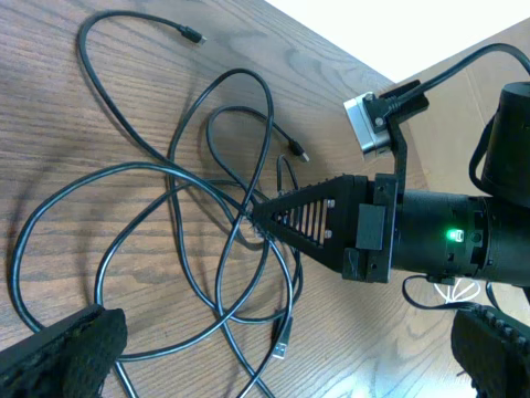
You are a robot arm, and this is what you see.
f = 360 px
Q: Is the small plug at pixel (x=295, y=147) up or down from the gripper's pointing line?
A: down
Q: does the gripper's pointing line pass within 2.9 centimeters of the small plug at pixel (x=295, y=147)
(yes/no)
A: No
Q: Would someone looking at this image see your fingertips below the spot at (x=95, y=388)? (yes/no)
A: No
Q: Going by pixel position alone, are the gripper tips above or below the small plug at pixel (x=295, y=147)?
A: Below
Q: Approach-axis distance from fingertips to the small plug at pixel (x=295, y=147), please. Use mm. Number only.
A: 371
